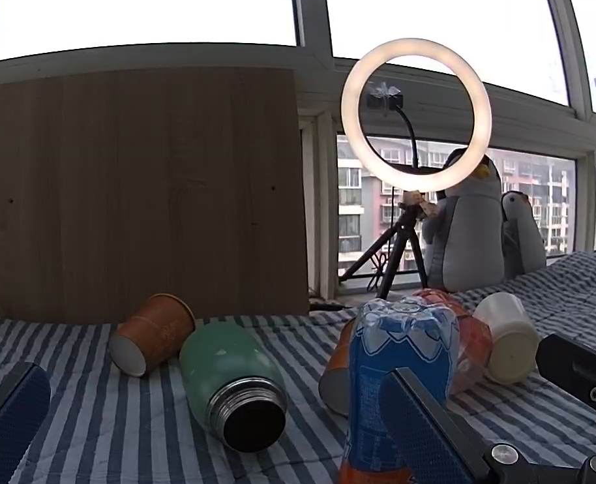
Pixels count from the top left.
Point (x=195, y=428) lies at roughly 29.8 centimeters from the camera.
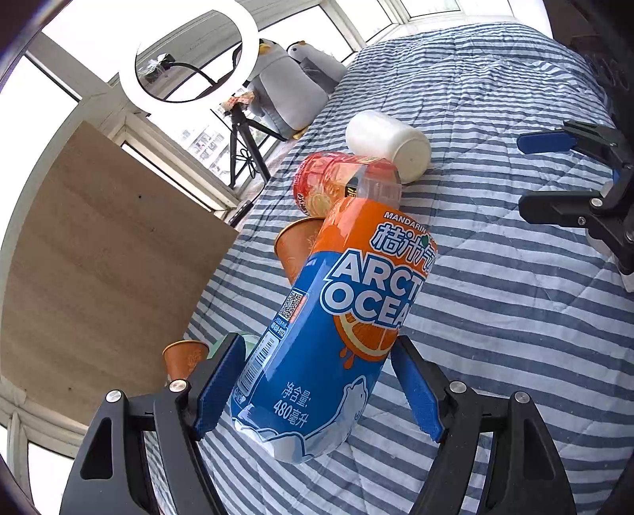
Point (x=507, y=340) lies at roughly 14.1 centimeters from the camera.
